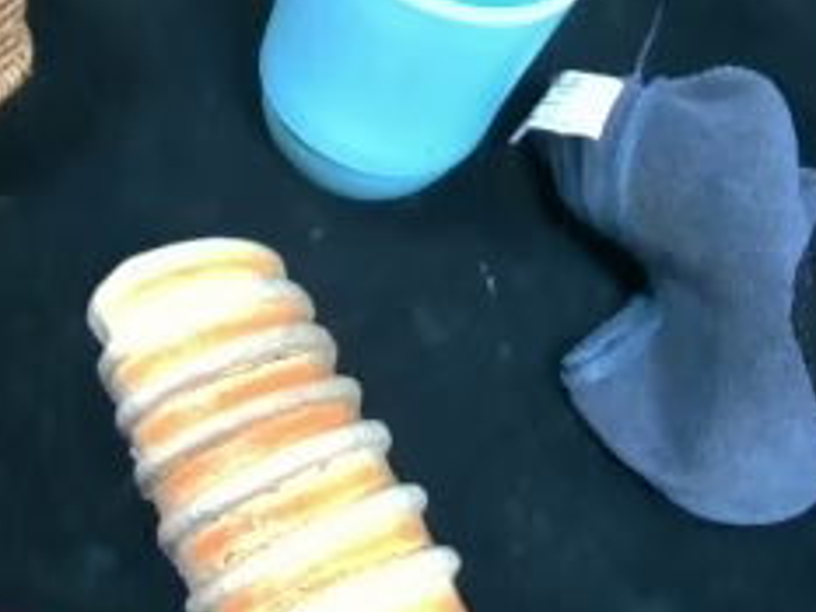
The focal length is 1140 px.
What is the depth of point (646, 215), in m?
0.341
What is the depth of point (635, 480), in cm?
33.3
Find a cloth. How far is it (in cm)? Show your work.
Pixel: (695, 187)
Edge pixels: (700, 76), (722, 523)
Size in the image = √((722 - 700)² + (523 - 76)²) = 448 px
Physical size ≈ 14.0 cm
Distance = focal length · physical size / size in the image = 1140 · 14.0 / 448 = 35.6 cm
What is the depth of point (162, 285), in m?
0.290
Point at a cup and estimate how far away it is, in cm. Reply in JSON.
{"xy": [415, 5], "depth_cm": 27.9}
